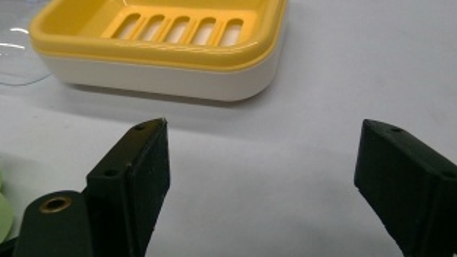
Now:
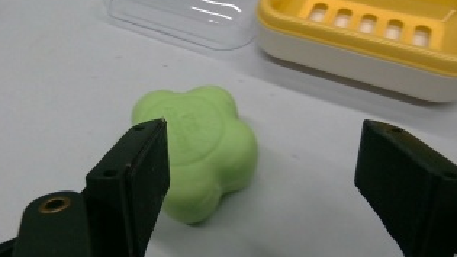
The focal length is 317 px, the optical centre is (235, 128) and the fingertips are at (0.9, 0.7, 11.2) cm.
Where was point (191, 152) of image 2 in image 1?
out of view
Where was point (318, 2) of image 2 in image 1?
[131, 12]
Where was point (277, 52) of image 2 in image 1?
[69, 78]
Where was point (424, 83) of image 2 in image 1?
[210, 83]
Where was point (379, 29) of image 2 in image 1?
[188, 31]
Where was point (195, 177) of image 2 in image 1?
out of view
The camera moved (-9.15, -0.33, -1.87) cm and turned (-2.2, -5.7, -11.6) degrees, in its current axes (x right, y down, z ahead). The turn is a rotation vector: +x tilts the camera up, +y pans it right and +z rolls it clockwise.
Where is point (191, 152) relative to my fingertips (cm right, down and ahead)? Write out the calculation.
Match in image 1: out of view, so can't triangulate
Depth by eye: about 13.0 cm
Right of the camera = (x - centre x) * depth / focal length = (191 - 235) * 13.0 / 317 = -1.8 cm
Down from the camera = (y - centre y) * depth / focal length = (152 - 128) * 13.0 / 317 = 1.0 cm
Offset = (right, down, depth) - fingertips = (-1.8, 1.0, 13.0) - (0.9, 0.7, 11.2) = (-2.7, 0.3, 1.8) cm
Would the fingertips close on that exact spot? no
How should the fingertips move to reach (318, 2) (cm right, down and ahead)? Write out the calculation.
Match in image 1: (131, 12)
Lens distortion: small
With the camera's turn undone = (131, 12) rotated by (2.2, 5.7, 11.6) degrees = (190, -14)
Parallax in x = 190 - 318 = -128 px
Pixels from centre = 190 - 235 = -45 px
Depth = (focal length * move right - pixels from centre * move ahead) / parallax = (317 * (-9.15) - (-45) * (-1.87)) / (-128) = (-2900.55 - 84.15) / (-128) = -2984.7 / (-128) = 23.3 cm
Right of the camera = (x - centre x) * depth / focal length = (318 - 235) * 23.3 / 317 = 6.1 cm
Down from the camera = (y - centre y) * depth / focal length = (2 - 128) * 23.3 / 317 = -9.3 cm
Offset = (right, down, depth) - fingertips = (6.1, -9.3, 23.3) - (0.9, 0.7, 11.2) = (5.2, -10.0, 12.1) cm
Would the fingertips close on that exact spot? no
